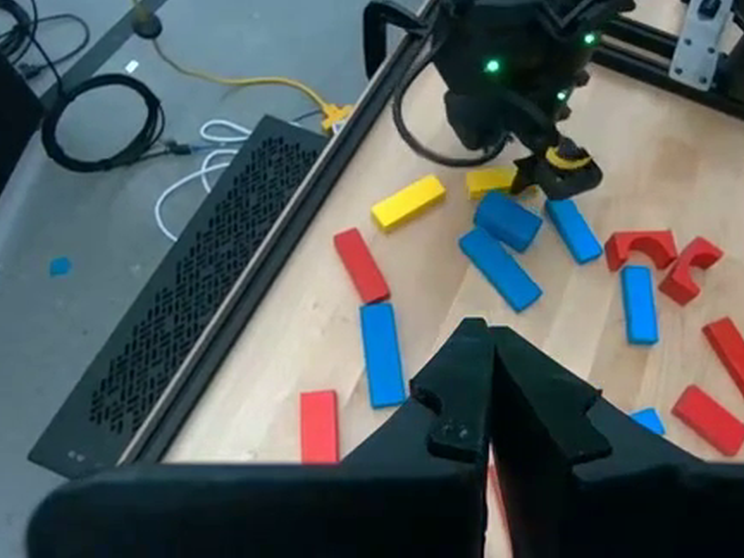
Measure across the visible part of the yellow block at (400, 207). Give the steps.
Real size ≈ 7.8 cm
Edges: (376, 221), (441, 184)
Size in pixels = sqrt((441 - 376)^2 + (221 - 184)^2) = 75 px
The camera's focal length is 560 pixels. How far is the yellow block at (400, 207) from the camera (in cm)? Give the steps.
Depth = focal length * real size / size in pixels = 560 * 7.8 / 75 = 58.2 cm
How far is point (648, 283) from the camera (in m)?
0.54
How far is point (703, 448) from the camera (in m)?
0.49
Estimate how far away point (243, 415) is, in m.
0.47
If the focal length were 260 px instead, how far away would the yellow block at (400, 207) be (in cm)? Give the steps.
Depth = focal length * real size / size in pixels = 260 * 7.8 / 75 = 27.0 cm
